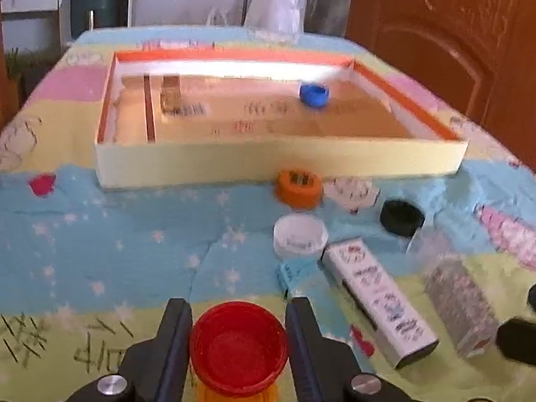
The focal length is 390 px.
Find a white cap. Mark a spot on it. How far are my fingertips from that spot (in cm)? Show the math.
Where the fingertips would meet: at (239, 310), depth: about 13.1 cm
White cap: at (299, 238), depth: about 21.6 cm
Ahead = object depth - fingertip depth = 21.6 - 13.1 = 8.5 cm
Right of the fingertips: about 3.3 cm
Down from the fingertips: about -1.8 cm
Straight-line distance = sqrt(ahead^2 + right^2 + down^2) = sqrt(8.5^2 + 3.3^2 + (-1.8)^2) = 9.3 cm
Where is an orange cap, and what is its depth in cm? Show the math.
Location: (299, 188)
Opposite edges: (274, 183), (322, 195)
Size in the image = sqrt((322 - 274)^2 + (195 - 183)^2) = 49 px
Actual size: about 3.3 cm
Distance from the camera = focal length * actual size / size in the image = 390 * 3.3 / 49 = 26.3 cm
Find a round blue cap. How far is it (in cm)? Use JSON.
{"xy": [315, 95], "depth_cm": 37.6}
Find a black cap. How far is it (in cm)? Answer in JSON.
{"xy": [402, 217], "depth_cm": 24.2}
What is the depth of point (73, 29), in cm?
162.6
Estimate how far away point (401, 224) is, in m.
0.24
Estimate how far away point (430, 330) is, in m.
0.17
